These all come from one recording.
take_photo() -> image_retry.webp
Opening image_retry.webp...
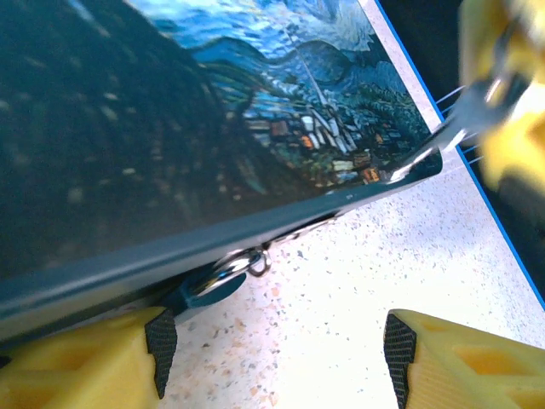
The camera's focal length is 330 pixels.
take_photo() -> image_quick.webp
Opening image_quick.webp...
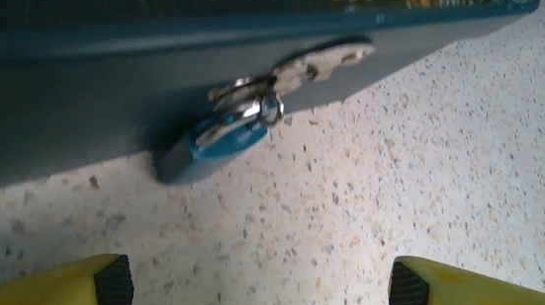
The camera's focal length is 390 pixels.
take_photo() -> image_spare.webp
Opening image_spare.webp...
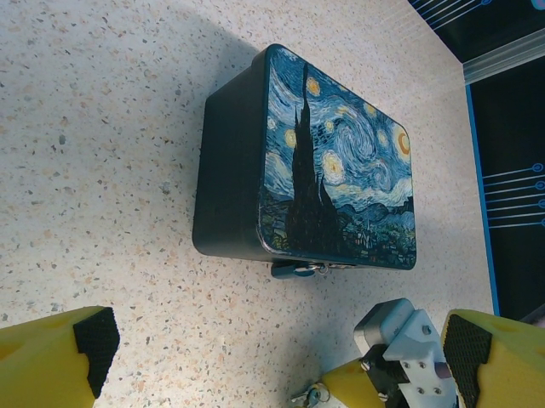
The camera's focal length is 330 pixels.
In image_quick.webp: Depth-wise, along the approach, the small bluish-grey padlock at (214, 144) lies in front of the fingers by 0.014 m.
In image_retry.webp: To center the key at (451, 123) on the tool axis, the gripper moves 0.038 m right and 0.056 m up.
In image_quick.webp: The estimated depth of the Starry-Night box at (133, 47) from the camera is 0.040 m.
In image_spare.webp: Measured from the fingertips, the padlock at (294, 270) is 0.157 m away.
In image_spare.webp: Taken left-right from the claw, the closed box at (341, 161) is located 0.043 m right.
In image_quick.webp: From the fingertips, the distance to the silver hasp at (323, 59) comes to 0.055 m.
